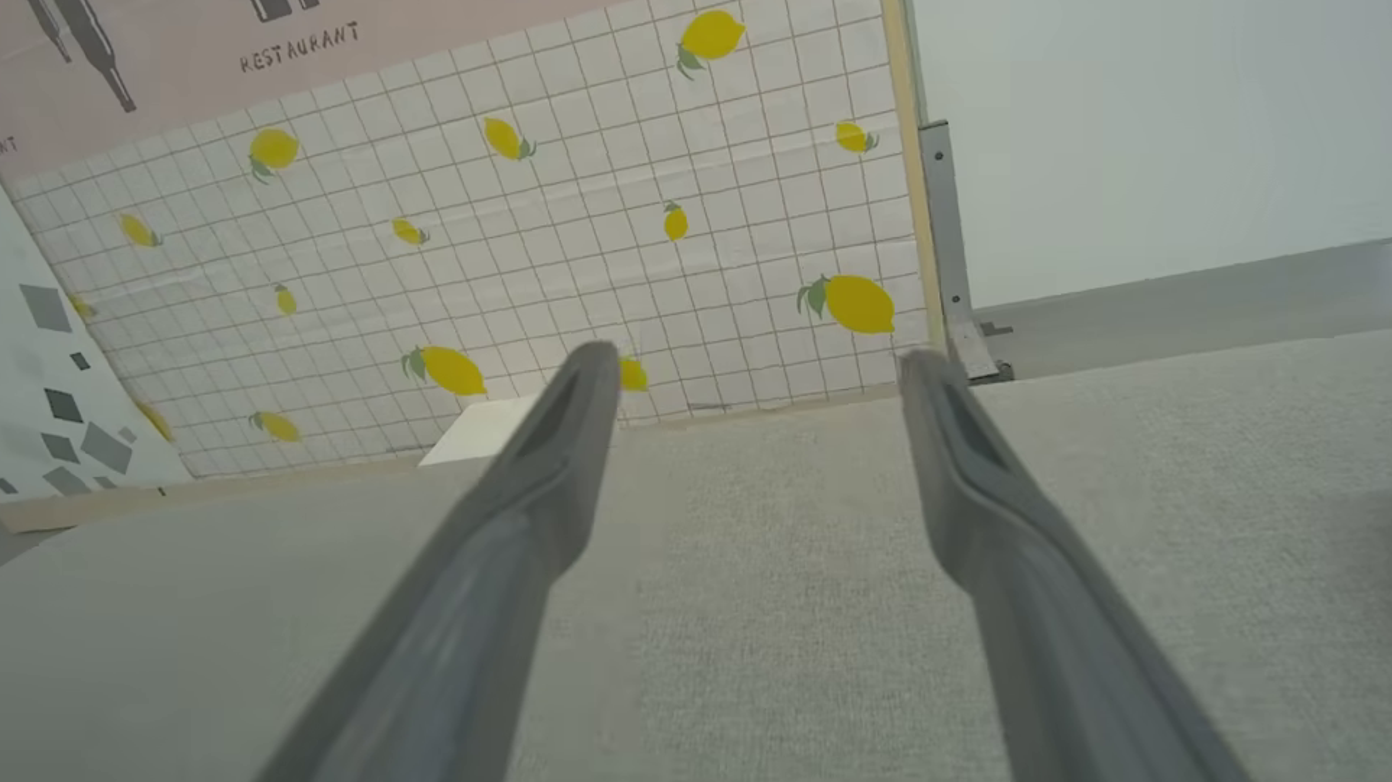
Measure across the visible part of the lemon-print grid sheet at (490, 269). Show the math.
Real span ≈ 44.8 cm
Edge pixels: (436, 54), (522, 393)
Span in pixels = √((522 − 436)² + (393 − 54)²) = 350 px
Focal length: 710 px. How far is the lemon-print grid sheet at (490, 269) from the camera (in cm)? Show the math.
Distance from the camera = focal length × real span ÷ span in pixels = 710 × 44.8 ÷ 350 = 90.9 cm
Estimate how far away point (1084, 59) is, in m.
0.875
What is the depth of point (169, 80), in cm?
85.9
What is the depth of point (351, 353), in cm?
100.4
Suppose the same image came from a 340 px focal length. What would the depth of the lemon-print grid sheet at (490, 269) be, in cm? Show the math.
Distance from the camera = focal length × real span ÷ span in pixels = 340 × 44.8 ÷ 350 = 43.5 cm
